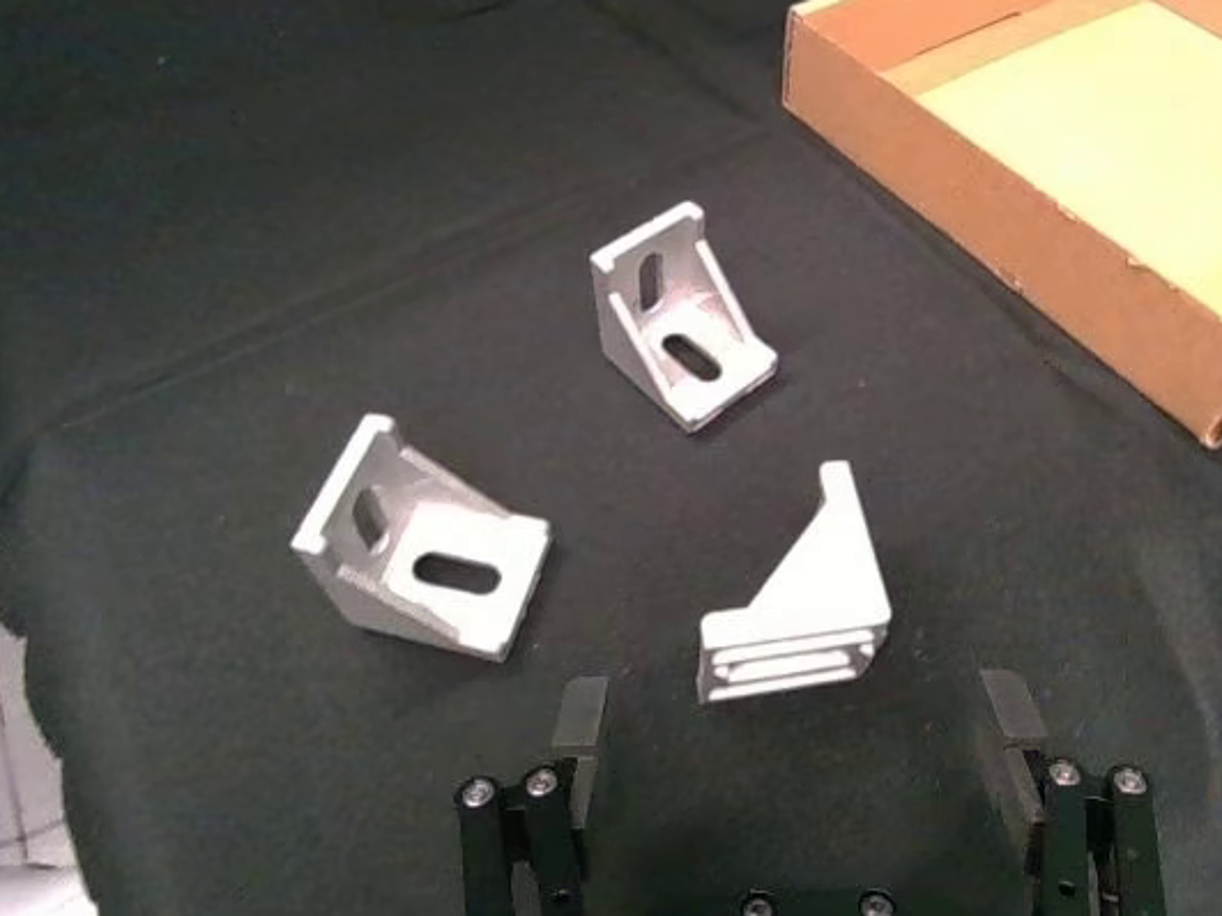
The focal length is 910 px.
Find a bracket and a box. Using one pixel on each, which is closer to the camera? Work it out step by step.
Bracket: pixel (417, 558), depth ≈ 22.1 cm
Box: pixel (1195, 143), depth ≈ 34.6 cm
Depths: 22.1 < 34.6
Closer to the camera: bracket
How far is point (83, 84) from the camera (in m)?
0.341
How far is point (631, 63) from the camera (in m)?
0.365
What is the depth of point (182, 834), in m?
0.190
